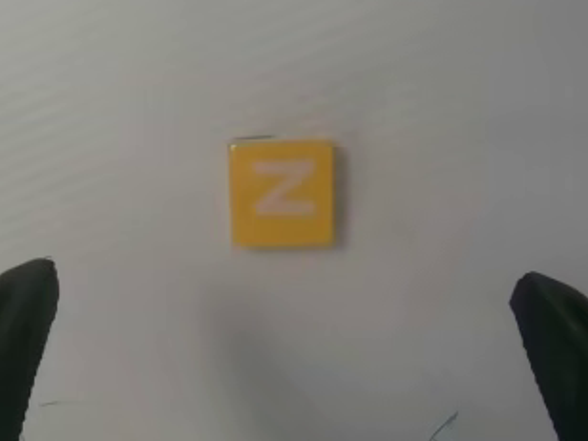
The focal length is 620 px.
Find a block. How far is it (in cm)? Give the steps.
Location: (281, 170)
Edges: (281, 142), (281, 247)
Size in the image = 247 - 142 = 105 px
Actual size ~ 3.0 cm
Distance = focal length * actual size / size in the image = 620 * 3.0 / 105 = 17.7 cm
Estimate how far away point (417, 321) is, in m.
0.200
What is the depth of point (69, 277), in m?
0.204
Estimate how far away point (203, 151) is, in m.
0.190
